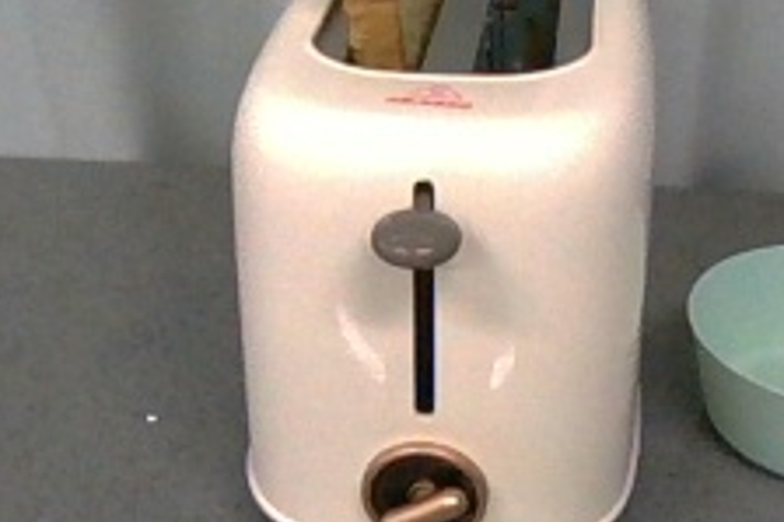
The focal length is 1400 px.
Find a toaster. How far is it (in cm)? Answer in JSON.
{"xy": [442, 215], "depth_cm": 38.3}
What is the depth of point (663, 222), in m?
0.722
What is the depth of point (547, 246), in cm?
39.7
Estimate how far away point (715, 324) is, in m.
0.564
